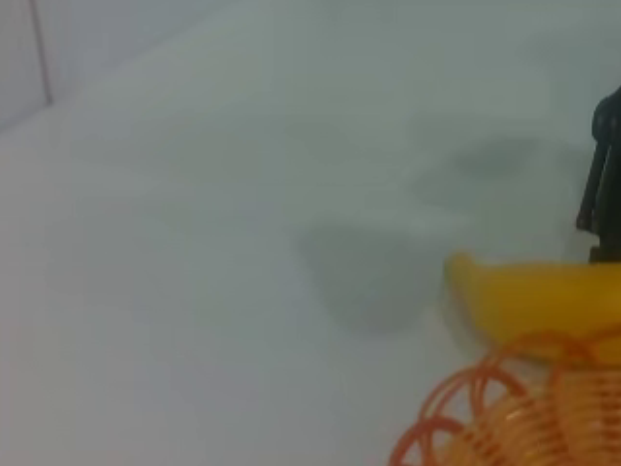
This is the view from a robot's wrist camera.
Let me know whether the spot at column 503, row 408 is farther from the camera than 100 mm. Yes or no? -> yes
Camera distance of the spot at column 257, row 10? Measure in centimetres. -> Somewhere near 87.6 cm.
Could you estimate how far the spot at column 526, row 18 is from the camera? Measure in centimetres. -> I'd say 82.1 cm.
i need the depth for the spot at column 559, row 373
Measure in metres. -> Maybe 0.359 m.
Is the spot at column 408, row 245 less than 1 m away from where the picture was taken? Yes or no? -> yes
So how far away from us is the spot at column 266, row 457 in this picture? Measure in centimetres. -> Estimated at 40.0 cm.
